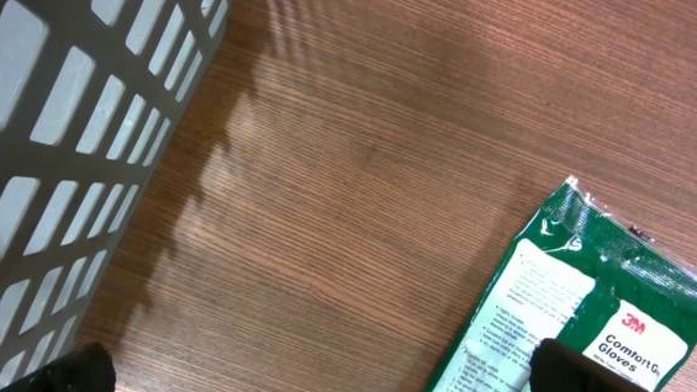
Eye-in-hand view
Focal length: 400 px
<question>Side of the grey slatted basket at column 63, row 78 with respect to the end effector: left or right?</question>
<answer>left</answer>
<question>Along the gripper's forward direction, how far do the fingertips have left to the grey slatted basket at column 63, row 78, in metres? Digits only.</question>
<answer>0.036</answer>
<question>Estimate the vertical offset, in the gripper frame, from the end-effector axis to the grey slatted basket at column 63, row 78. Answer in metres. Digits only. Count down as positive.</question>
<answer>-0.061</answer>
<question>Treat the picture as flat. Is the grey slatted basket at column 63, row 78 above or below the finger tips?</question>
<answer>above</answer>
